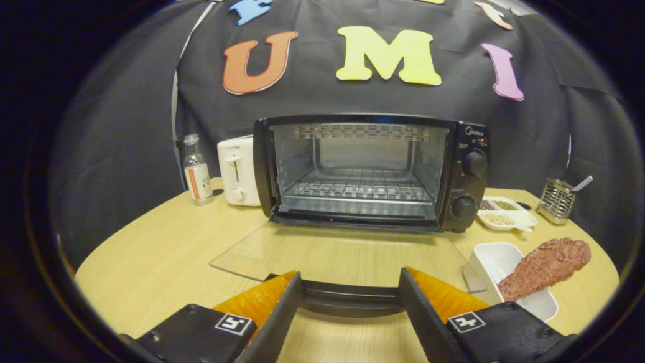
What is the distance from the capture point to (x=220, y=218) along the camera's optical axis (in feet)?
1.223

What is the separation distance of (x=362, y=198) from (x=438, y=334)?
0.279m

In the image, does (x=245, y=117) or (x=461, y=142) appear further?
(x=245, y=117)

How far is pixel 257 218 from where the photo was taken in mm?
369

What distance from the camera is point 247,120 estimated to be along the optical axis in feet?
2.173

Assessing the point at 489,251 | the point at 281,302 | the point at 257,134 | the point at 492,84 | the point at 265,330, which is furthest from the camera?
the point at 492,84

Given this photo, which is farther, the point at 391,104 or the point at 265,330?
the point at 391,104

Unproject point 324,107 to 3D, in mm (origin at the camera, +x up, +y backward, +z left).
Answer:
(273, -605, 1)

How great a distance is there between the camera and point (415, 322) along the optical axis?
0.079 m

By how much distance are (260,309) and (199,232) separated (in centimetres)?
31.6

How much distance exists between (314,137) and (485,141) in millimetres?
276

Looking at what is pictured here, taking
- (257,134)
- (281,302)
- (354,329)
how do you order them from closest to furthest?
(281,302) → (354,329) → (257,134)

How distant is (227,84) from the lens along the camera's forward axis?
63.6 centimetres

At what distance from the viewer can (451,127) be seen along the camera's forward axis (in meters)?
0.215

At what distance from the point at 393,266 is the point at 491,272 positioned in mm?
136

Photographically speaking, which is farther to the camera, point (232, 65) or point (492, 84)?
point (232, 65)

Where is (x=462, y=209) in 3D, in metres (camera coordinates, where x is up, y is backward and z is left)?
(-0.042, -0.227, -0.193)

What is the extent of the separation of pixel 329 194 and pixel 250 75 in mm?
626

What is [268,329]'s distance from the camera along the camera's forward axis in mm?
65

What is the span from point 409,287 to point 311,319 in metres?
0.113

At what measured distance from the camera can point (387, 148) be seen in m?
0.451

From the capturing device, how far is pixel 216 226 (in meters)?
0.341

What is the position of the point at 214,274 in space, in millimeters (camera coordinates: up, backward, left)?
(-138, -215, 154)
